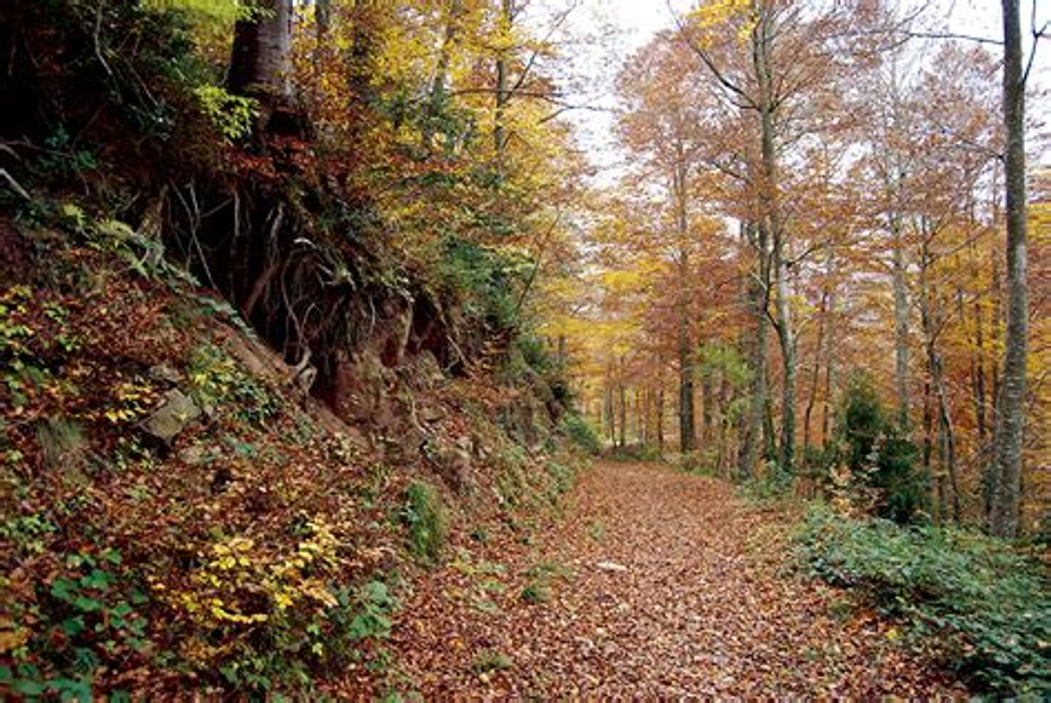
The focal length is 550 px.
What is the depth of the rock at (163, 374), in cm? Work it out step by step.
Edges: (149, 367), (181, 380)
Actual size ≈ 27.6 cm
Apparent size = sqrt((181 - 149)^2 + (380 - 367)^2) = 35 px
Distance from the camera = focal length * actual size / apparent size = 550 * 27.6 / 35 = 433.7 cm
